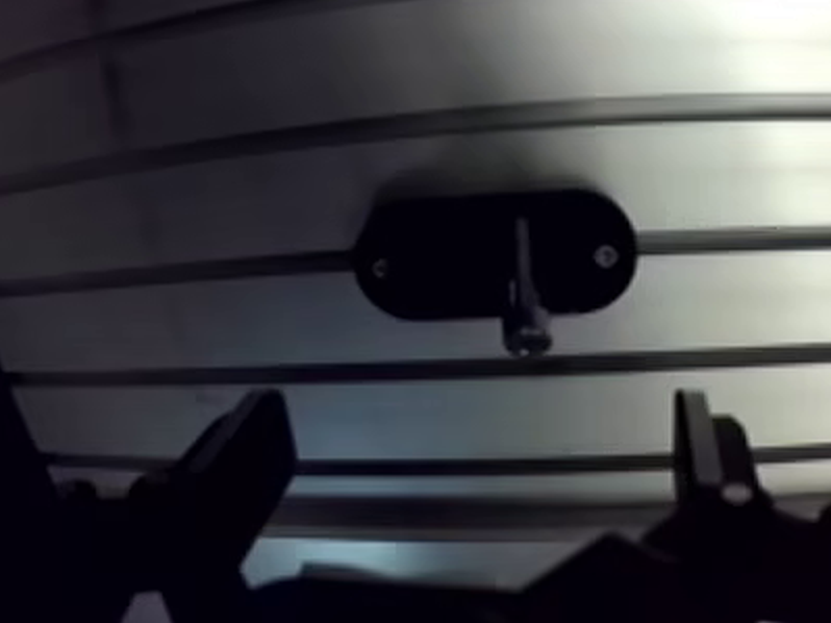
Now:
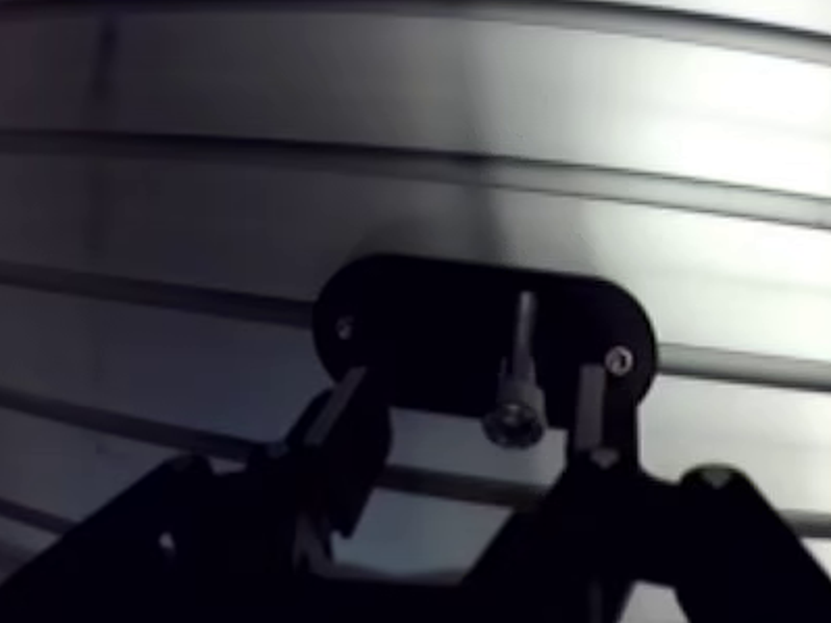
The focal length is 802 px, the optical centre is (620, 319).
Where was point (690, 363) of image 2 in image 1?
[666, 242]
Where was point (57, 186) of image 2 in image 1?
[104, 204]
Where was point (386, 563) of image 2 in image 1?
[455, 437]
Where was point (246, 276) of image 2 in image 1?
[292, 240]
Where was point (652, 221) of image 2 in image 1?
[620, 136]
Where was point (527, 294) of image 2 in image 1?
[522, 220]
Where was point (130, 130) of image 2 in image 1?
[157, 145]
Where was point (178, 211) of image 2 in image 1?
[219, 201]
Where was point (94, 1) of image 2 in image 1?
[87, 40]
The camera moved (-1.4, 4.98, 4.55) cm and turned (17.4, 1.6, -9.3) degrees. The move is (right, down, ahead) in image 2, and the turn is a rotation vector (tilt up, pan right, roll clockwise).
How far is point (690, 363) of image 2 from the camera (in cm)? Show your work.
In image 1: (666, 242)
Lens distortion: small
Without the rotation = (666, 242) rotated by (-17.4, -1.6, 9.3) degrees = (636, 494)
Shift in y = 494 - 363 = 131 px
Pixels from centre = 494 - 319 = 175 px
Depth = (focal length * move down - pixels from centre * move ahead) / shift = (802 * 4.98 - 175 * 4.55) / 131 = (3993.96 - 796.25) / 131 = 3197.71 / 131 = 24.4 cm
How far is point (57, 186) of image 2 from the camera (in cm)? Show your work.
In image 1: (104, 204)
Lens distortion: too large to triangulate
Depth: about 23.1 cm
